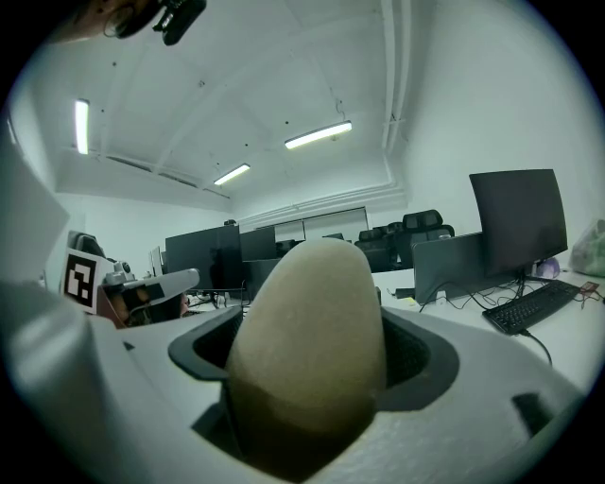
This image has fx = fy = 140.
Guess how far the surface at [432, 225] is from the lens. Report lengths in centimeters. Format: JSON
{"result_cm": 97}
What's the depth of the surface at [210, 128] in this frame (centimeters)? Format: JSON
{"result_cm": 202}
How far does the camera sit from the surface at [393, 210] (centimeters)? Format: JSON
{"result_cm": 300}
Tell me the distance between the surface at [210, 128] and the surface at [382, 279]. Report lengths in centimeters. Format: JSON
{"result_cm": 352}
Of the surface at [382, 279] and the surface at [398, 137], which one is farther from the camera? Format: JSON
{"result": "surface at [398, 137]"}
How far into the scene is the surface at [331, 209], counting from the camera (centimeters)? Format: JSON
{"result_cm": 375}
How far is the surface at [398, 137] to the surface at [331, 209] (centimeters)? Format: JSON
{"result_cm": 235}
